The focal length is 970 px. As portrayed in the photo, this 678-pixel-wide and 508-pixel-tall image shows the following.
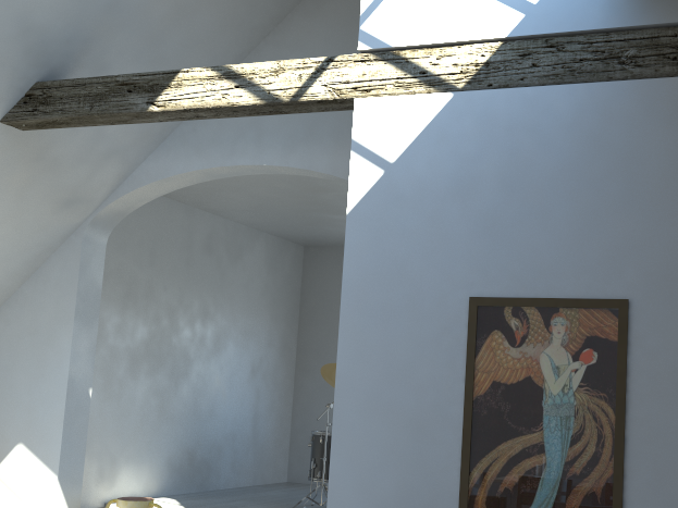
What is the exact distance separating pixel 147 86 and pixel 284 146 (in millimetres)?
1265

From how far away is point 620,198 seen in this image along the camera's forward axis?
4.23 m

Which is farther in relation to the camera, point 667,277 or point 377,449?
point 377,449

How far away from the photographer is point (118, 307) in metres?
9.12

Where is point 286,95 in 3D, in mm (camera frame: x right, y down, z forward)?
(-269, -830, 5114)

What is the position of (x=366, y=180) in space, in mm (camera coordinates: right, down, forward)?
(137, -367, 4812)

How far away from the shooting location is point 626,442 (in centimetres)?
405

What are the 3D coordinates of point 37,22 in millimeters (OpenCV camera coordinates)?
(-1664, -1284, 5561)

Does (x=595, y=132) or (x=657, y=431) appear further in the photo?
(x=595, y=132)

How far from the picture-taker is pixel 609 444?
4.08 m

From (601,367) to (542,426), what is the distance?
0.37 m

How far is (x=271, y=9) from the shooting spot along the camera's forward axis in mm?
6581

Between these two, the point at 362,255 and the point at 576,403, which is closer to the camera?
the point at 576,403

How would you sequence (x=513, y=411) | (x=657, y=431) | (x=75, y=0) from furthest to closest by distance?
1. (x=75, y=0)
2. (x=513, y=411)
3. (x=657, y=431)

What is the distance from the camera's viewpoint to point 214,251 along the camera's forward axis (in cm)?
1053

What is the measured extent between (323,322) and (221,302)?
1.79m

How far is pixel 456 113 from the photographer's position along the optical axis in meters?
4.65

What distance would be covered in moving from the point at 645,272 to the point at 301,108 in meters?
2.05

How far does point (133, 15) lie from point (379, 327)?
2.61m

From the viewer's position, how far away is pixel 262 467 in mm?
11389

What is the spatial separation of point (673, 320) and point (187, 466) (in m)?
6.98

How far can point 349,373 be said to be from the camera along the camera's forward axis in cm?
468

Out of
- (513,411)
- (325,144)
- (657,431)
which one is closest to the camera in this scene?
(657,431)
